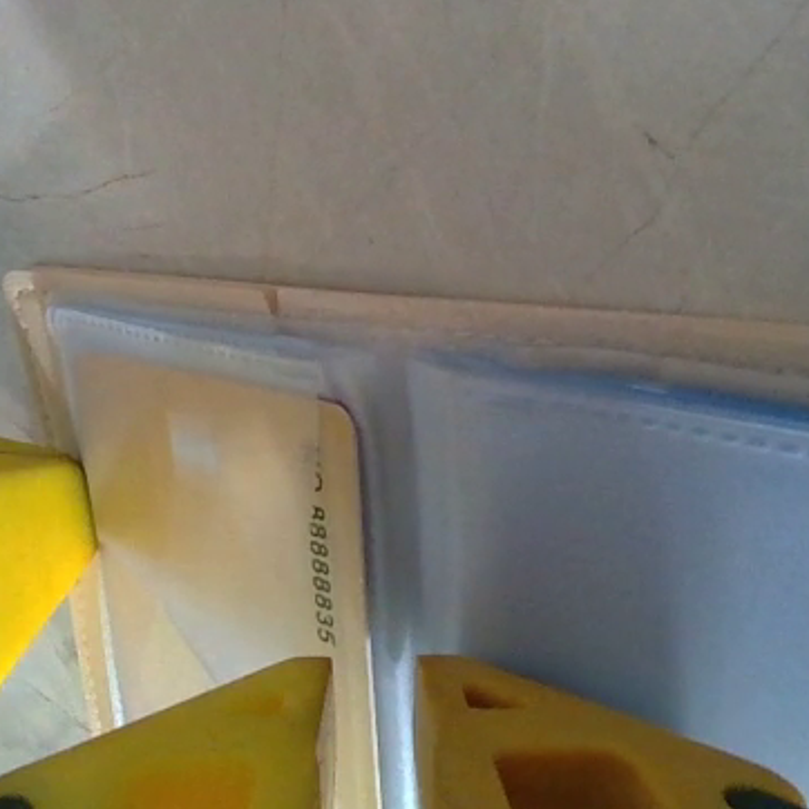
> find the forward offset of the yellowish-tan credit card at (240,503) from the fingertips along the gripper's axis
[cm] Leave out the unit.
2.8
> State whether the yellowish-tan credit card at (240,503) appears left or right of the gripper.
left
